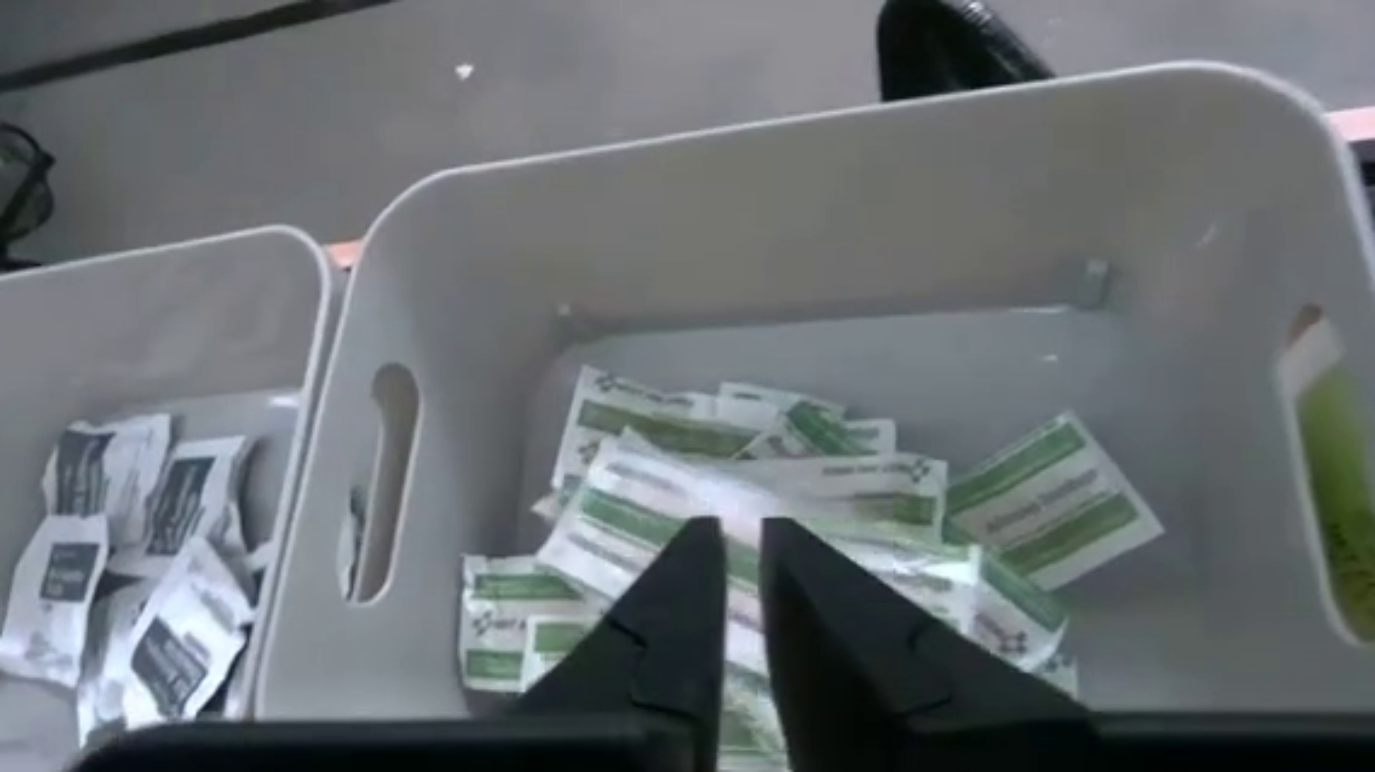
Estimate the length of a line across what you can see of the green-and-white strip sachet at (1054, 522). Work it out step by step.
Real size ≈ 3.3 cm
Opposite edges: (1006, 447), (1086, 572)
Size in the image = √((1086 − 1006)² + (572 − 447)²) = 148 px
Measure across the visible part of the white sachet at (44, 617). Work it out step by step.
Real size ≈ 5.6 cm
Opposite edges: (31, 677), (68, 517)
Size in the image = √((68 − 31)² + (677 − 517)²) = 164 px
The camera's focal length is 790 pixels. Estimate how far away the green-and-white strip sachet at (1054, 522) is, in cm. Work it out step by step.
Distance from the camera = focal length × real size / size in the image = 790 × 3.3 / 148 = 17.6 cm
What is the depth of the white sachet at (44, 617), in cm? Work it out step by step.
Distance from the camera = focal length × real size / size in the image = 790 × 5.6 / 164 = 27.0 cm
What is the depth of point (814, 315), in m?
0.219
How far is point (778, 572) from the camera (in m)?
0.089
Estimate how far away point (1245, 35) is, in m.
1.120
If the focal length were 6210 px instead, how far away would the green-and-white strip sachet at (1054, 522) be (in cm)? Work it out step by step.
Distance from the camera = focal length × real size / size in the image = 6210 × 3.3 / 148 = 138.5 cm
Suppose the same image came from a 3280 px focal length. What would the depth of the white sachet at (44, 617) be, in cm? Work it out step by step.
Distance from the camera = focal length × real size / size in the image = 3280 × 5.6 / 164 = 112.0 cm
